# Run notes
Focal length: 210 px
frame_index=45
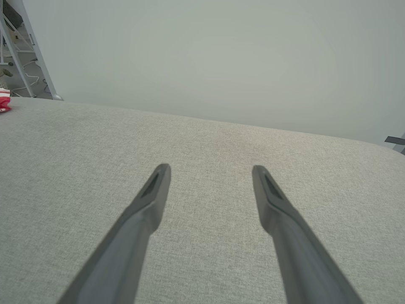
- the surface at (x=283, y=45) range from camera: 508 millimeters
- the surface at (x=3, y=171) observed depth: 287 millimeters
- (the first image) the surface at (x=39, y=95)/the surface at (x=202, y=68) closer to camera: the surface at (x=202, y=68)
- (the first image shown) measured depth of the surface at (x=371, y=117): 563 millimeters
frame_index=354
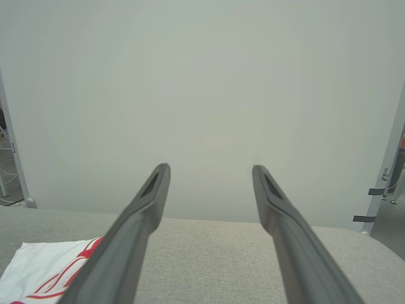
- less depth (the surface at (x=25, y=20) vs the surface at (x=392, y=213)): the surface at (x=25, y=20)
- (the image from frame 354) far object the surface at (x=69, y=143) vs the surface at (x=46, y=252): the surface at (x=69, y=143)
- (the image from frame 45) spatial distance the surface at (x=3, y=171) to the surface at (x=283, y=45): 610 millimeters
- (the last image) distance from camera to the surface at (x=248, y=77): 545 millimeters
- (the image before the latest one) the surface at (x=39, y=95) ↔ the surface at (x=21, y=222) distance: 1467 millimeters
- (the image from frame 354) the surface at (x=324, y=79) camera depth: 523 millimeters
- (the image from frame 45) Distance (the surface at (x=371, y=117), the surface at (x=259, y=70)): 341 millimeters
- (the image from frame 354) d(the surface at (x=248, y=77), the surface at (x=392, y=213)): 1414 millimeters
